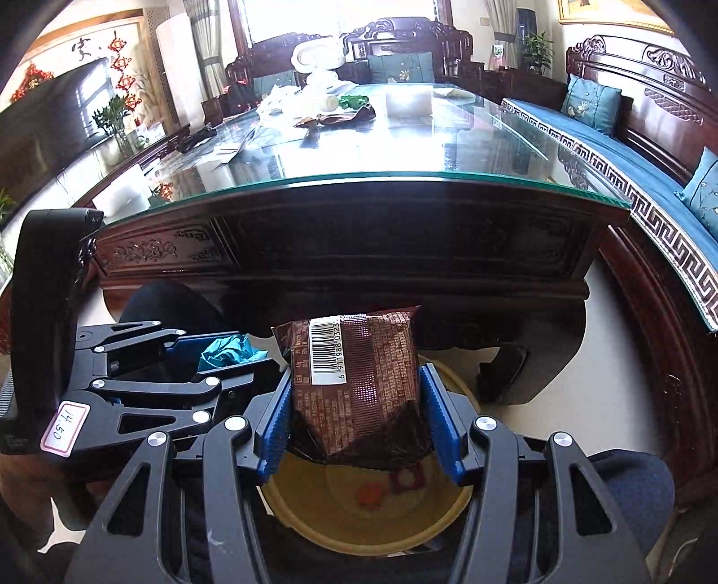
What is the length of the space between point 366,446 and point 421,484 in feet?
1.606

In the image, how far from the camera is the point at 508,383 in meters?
0.435

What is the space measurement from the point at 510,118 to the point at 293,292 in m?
0.517

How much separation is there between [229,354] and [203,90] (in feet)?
9.740

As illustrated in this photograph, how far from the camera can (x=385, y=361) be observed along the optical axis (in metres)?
0.106

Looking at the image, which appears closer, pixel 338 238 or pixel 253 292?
pixel 338 238

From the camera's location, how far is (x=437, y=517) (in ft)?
0.814

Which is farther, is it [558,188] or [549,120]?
[549,120]

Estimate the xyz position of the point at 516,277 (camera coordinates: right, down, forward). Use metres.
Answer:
(0.194, -0.030, 0.296)

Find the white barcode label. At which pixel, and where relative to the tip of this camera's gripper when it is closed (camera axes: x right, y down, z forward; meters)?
[327, 352], offset (-0.013, -0.016, -0.020)

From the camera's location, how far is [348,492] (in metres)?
0.454

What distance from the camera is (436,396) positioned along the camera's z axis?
0.295 feet

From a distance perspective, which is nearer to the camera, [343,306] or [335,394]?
[335,394]

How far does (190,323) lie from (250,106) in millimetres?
2334

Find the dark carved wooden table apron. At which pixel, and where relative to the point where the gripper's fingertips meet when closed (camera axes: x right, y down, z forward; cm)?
(359, 243), offset (0.1, -10.1, 17.0)

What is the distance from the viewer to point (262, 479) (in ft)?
0.196

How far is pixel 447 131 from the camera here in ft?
1.004

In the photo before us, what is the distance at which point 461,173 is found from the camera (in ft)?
0.686

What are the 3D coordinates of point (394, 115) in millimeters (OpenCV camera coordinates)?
(62, -314, 385)
